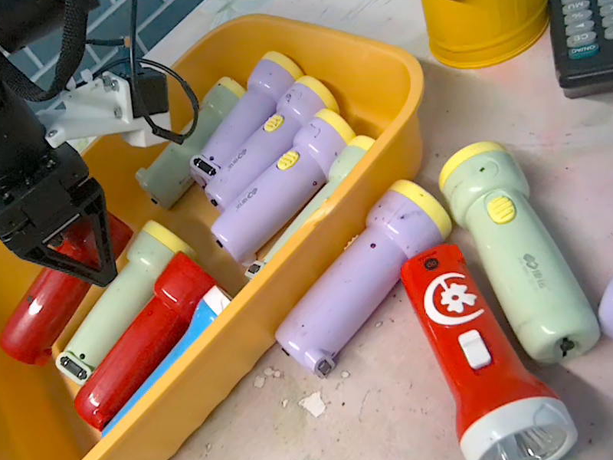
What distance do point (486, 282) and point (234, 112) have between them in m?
0.237

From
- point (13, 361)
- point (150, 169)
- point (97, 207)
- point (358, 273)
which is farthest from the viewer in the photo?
point (150, 169)

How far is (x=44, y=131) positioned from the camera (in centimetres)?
30.4

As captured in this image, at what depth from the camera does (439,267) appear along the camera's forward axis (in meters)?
0.299

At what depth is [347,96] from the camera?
16.78 inches

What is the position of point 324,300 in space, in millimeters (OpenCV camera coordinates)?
(10, 40, 306)

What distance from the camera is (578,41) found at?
36.9cm

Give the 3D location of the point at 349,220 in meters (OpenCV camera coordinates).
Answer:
(0.025, -0.005, 0.318)

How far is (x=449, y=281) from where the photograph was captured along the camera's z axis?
11.46 inches

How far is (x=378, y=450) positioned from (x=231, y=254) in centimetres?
15.8

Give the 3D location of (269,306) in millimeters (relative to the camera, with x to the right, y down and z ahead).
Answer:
(-23, 43, 305)

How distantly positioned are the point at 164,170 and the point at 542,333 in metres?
0.314

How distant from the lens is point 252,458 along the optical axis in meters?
0.304

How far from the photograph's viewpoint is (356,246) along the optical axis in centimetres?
31.9

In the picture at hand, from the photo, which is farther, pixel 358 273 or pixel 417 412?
pixel 358 273

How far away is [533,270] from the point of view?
0.270 meters

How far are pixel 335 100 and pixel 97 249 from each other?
0.723 feet

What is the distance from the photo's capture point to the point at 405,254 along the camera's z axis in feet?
1.036

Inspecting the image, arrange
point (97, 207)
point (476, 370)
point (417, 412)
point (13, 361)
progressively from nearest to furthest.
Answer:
point (476, 370), point (417, 412), point (97, 207), point (13, 361)

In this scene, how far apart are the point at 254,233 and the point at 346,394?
0.123m

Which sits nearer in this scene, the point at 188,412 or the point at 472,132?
the point at 188,412
